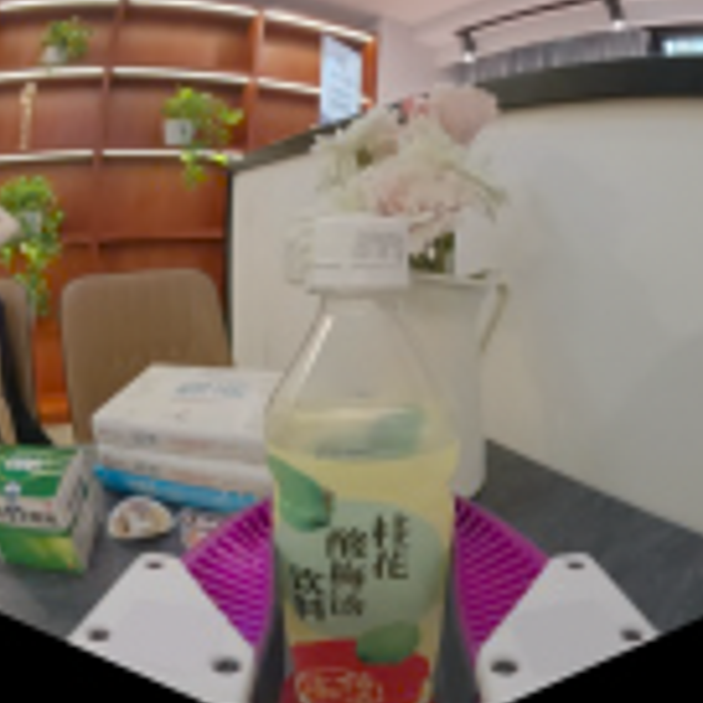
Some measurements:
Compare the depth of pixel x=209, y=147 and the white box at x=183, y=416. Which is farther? Pixel x=209, y=147 is deeper.
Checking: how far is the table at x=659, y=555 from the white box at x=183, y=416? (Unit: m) Best guess: 0.42 m.
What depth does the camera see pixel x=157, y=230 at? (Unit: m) It's 2.15 m away.
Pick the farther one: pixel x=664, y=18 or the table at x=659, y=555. Pixel x=664, y=18 sits farther back.
